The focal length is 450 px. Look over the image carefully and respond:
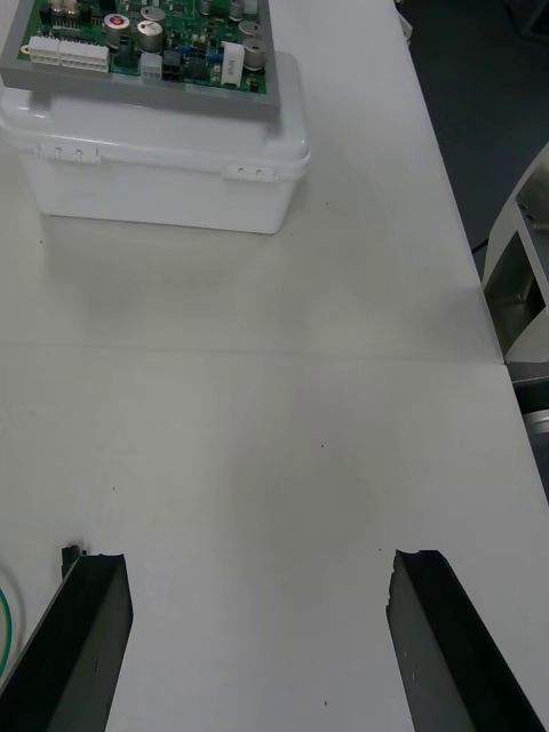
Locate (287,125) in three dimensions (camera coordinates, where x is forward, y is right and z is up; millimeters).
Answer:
(373, 14, 200)

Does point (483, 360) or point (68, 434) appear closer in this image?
point (68, 434)

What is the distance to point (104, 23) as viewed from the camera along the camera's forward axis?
309mm

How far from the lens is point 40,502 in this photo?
31.4cm

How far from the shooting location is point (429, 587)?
101mm

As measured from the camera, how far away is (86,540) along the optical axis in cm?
30.9

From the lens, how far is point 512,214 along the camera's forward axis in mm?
413

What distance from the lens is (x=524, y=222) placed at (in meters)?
0.397

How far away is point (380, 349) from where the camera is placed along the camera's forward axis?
0.431 metres

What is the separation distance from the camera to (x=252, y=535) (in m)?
0.333

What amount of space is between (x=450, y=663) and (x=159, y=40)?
0.389 m

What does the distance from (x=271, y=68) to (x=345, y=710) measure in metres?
0.466

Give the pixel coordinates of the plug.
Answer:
(70,554)

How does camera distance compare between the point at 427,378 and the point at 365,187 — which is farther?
the point at 365,187

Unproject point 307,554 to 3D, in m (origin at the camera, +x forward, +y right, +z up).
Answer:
(0.334, 0.027, -0.142)

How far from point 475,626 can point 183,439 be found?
0.287 metres

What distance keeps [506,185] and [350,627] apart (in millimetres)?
1815
